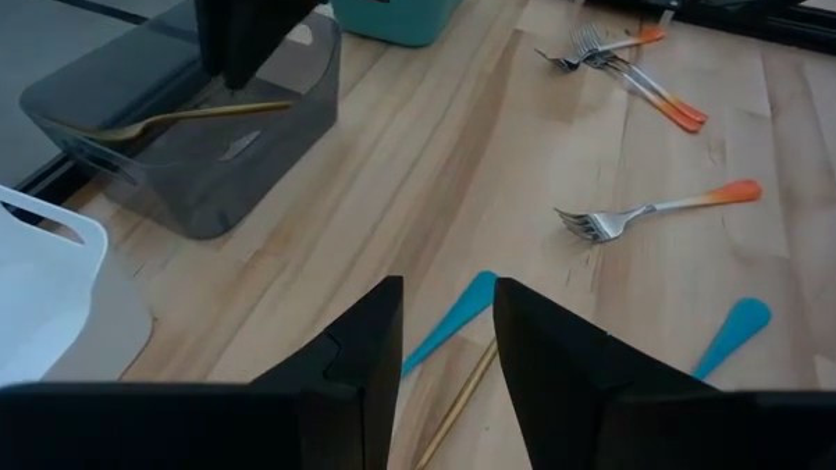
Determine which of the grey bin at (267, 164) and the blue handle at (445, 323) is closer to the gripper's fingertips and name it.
blue handle
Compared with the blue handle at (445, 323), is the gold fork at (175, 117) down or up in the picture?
up
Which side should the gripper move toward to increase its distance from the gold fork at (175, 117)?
right
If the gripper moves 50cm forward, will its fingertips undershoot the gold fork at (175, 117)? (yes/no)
no
